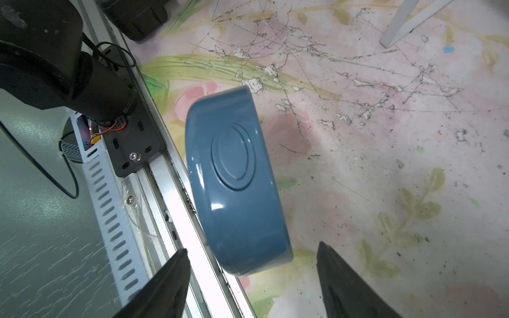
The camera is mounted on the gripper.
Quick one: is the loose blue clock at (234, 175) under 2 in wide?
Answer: Yes
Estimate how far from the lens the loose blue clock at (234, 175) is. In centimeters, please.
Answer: The camera is 8.1 cm from the loose blue clock at (234, 175).
